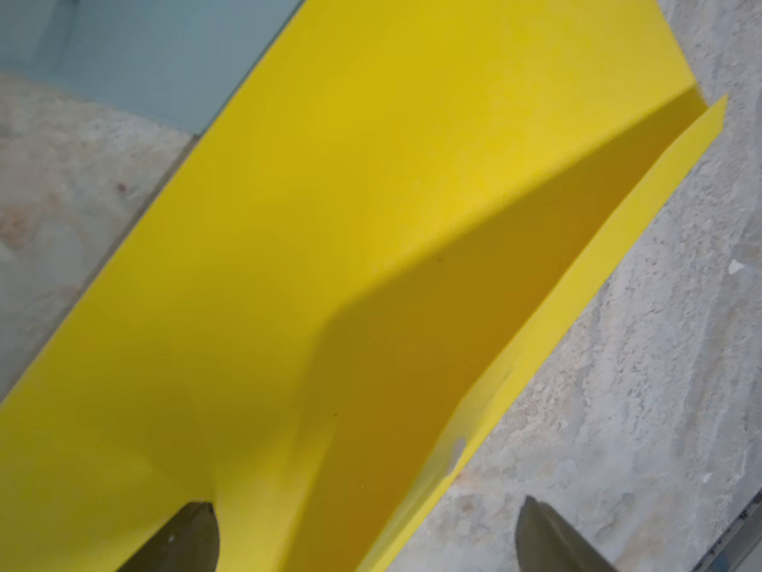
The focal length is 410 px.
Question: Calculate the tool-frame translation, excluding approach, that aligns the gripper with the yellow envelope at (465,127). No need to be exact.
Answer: right 2 cm, then up 8 cm

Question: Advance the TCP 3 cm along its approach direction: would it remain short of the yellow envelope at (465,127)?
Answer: yes

